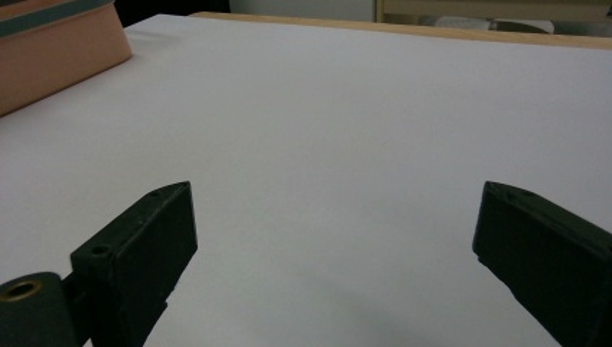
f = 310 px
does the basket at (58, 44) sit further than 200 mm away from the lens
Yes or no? Yes
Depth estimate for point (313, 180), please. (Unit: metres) Roughly 0.219 m from the viewpoint.
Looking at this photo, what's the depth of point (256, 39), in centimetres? Somewhere near 45.6 cm.
